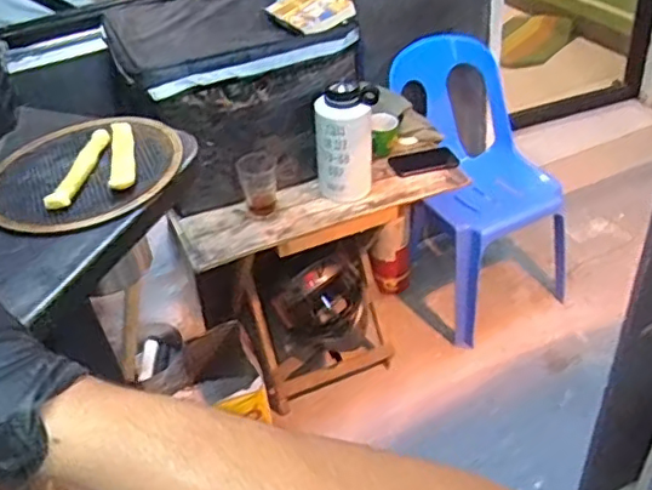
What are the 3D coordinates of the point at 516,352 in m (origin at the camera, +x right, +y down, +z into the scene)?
(0.597, 0.335, 2.143)

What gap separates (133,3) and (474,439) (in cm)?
141.7

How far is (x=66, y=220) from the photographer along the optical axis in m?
0.782

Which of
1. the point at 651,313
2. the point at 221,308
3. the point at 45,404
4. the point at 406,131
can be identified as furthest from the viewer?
the point at 221,308

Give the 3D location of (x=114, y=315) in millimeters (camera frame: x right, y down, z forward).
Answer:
(-459, 154, 1489)

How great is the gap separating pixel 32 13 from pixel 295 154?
761 mm

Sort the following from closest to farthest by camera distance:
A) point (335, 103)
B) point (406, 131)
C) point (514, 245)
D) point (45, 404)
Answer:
point (45, 404) → point (335, 103) → point (406, 131) → point (514, 245)

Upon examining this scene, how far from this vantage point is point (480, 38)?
2.054 m

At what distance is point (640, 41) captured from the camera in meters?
2.561

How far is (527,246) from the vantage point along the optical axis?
2288mm

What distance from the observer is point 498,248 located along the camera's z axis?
2279 millimetres

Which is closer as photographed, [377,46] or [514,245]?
[377,46]

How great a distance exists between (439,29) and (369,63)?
9.05 inches

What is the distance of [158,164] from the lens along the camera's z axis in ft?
2.772

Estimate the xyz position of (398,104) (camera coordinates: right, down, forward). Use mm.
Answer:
(178, -346, 1684)

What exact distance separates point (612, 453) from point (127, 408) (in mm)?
1516

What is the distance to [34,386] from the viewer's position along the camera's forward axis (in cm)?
26.2

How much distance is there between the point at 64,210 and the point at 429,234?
1774 mm

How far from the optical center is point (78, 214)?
2.594 ft

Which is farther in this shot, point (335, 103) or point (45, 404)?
point (335, 103)

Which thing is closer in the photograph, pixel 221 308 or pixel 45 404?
pixel 45 404

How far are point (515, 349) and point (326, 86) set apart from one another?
1110mm

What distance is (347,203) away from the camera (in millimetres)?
1551
